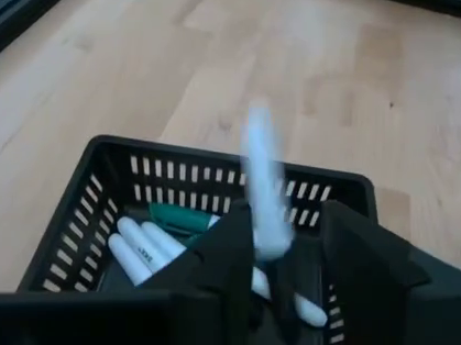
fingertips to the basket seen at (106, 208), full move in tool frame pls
Left: 0.095 m, then down: 0.046 m, then forward: 0.085 m.

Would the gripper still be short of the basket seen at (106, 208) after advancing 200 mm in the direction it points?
No.

